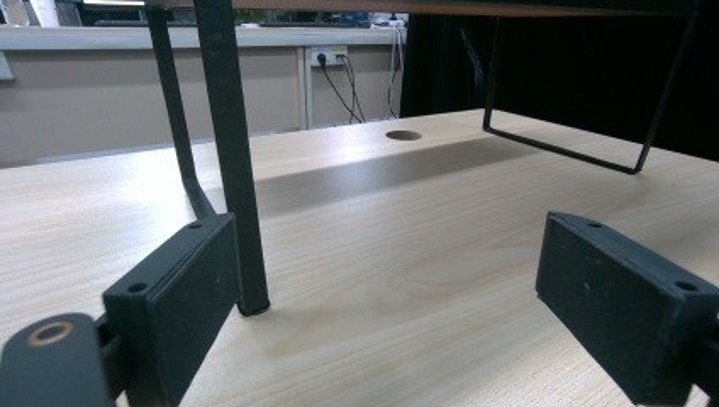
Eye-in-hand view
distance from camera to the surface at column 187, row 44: 1.22 meters.
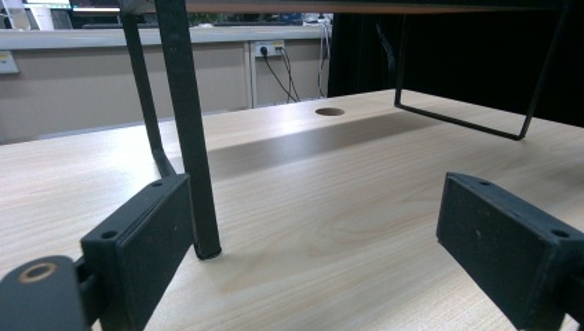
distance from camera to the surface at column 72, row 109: 1.27 meters.
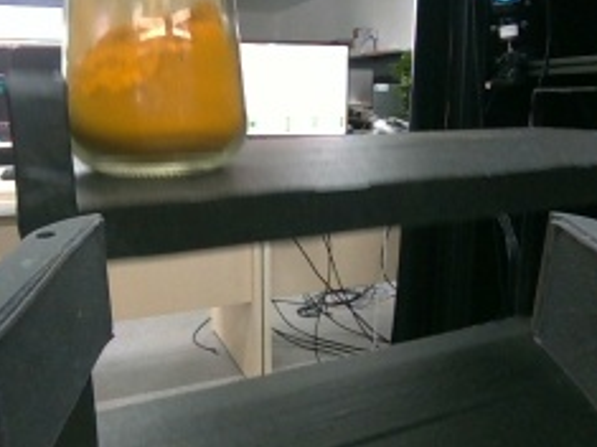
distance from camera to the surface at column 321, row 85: 1.82 meters.
